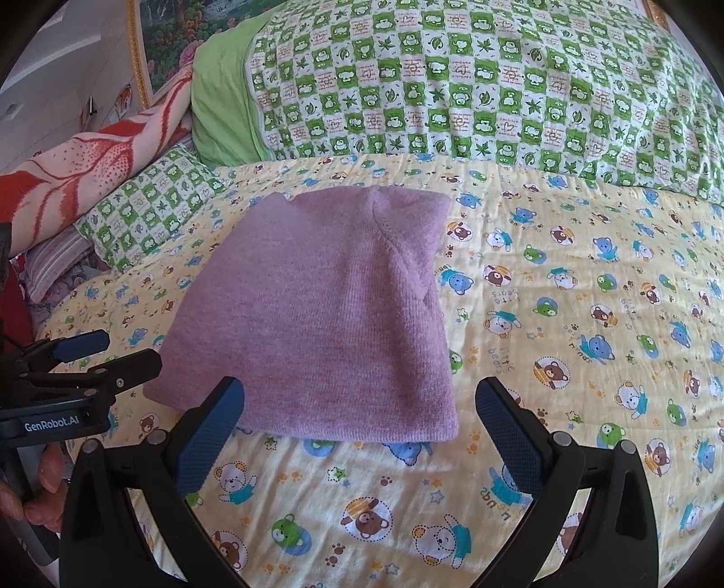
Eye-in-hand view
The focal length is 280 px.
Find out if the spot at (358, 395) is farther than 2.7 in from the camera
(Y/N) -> Y.
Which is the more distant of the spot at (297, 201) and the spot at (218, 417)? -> spot at (297, 201)
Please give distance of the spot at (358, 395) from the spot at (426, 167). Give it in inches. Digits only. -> 14.9
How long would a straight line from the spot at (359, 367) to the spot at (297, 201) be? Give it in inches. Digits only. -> 11.0
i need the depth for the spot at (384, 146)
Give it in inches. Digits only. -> 18.3
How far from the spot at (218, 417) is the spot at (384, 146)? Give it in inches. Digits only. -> 20.1
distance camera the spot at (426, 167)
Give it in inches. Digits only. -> 15.8
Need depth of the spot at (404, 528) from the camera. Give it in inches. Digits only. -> 4.7
